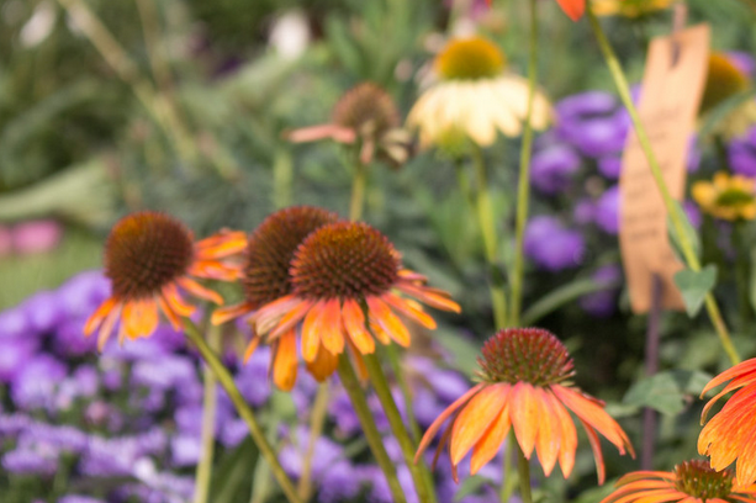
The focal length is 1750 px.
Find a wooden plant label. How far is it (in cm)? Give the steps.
Position in the image: (671, 154)
Edges: (636, 311), (678, 32)
Apparent size = sqrt((678 - 636)^2 + (311 - 32)^2) = 282 px
Real size ≈ 13.7 cm
Distance from the camera = focal length * real size / apparent size = 1750 * 13.7 / 282 = 85.0 cm
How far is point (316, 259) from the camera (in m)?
0.654
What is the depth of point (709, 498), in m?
0.609
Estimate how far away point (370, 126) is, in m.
0.883
